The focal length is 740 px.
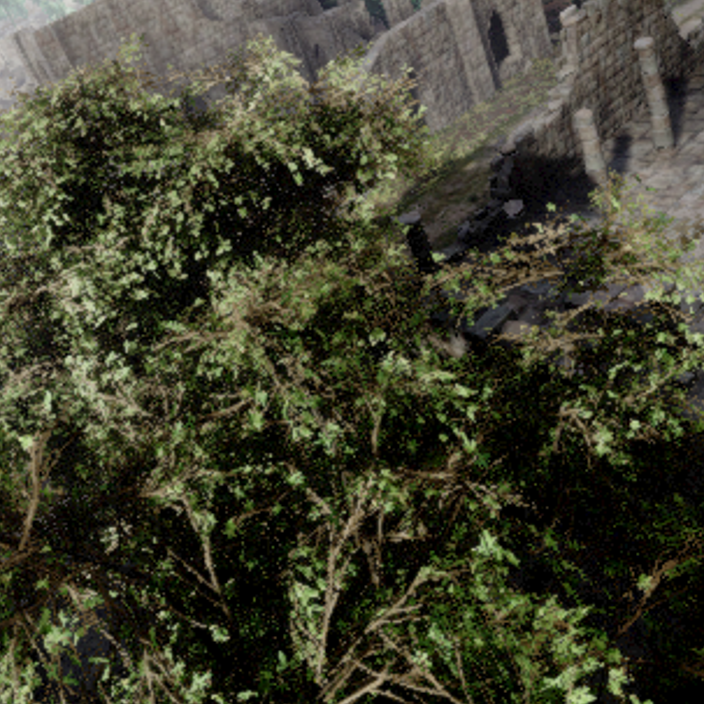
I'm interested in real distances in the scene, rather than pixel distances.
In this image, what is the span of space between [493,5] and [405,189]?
40.3 ft

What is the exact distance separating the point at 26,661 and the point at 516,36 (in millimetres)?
40818

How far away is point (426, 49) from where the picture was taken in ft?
117

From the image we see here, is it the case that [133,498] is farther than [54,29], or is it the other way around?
[54,29]

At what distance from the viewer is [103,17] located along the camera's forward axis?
43.8 meters

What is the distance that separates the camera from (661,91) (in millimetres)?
23520

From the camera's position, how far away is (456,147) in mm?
35622

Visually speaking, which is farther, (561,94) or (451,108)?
(451,108)

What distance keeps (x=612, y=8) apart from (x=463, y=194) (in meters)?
9.38

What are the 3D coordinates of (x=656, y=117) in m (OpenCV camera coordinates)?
(9.77, -7.71, 24.06)

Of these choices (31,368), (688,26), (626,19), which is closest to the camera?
(31,368)

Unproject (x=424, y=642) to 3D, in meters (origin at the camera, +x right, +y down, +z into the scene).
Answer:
(0.37, 1.54, 4.52)

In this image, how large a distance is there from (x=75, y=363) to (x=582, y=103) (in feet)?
66.2

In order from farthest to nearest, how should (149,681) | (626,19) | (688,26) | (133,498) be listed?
1. (688,26)
2. (626,19)
3. (133,498)
4. (149,681)

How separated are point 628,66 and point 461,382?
23.9 metres

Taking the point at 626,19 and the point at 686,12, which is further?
the point at 686,12

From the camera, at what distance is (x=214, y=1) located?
57.2 meters

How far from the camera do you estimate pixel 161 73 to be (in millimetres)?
47338

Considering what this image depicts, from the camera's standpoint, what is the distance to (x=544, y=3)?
1955 inches

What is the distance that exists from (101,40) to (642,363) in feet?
150

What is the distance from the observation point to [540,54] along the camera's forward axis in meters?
40.1

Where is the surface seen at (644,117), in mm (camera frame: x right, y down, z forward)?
(10633, -8720, 27201)

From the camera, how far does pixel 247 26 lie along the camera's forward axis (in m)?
50.1
